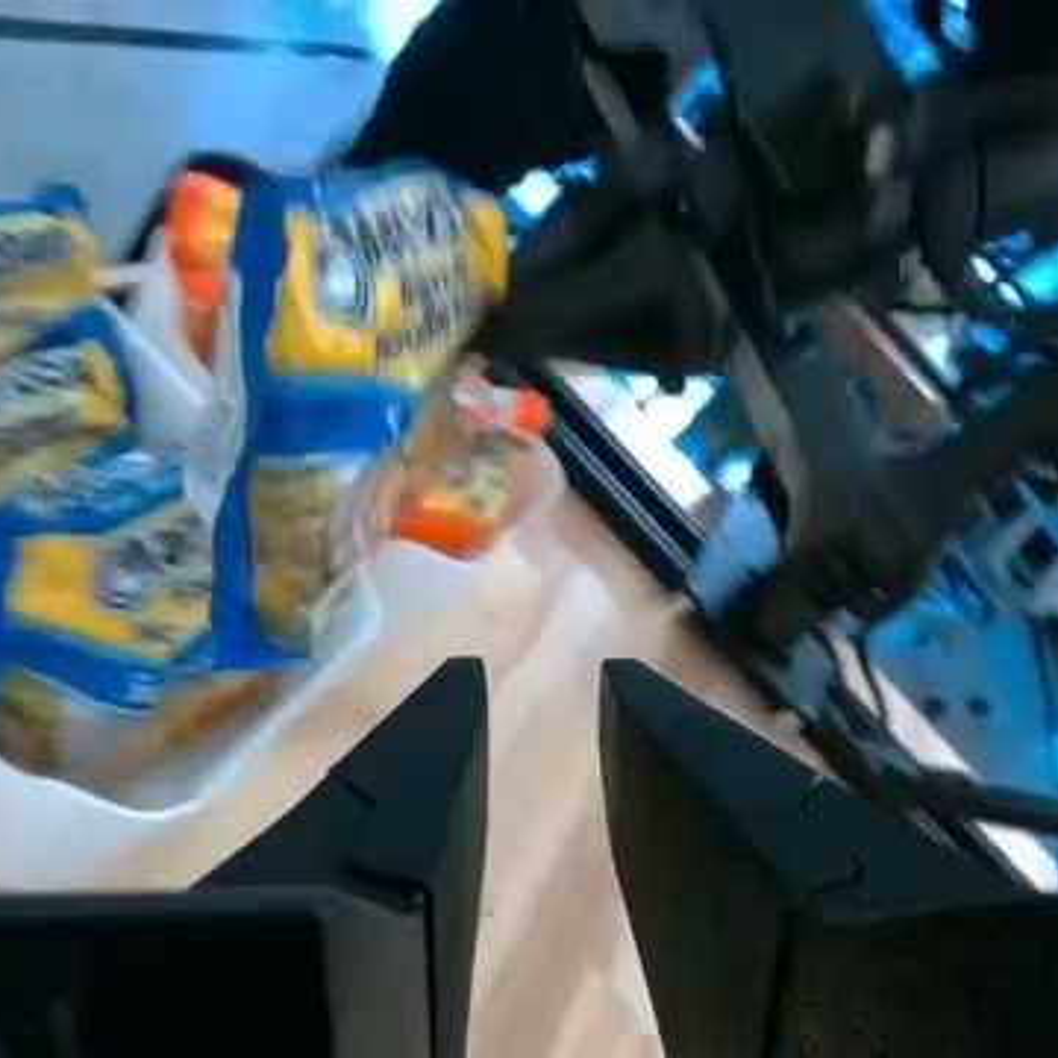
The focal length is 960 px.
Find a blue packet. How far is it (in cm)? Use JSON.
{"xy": [365, 248], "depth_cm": 23.2}
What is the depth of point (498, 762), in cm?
45.9
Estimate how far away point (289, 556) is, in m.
0.25
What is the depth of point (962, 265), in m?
0.27
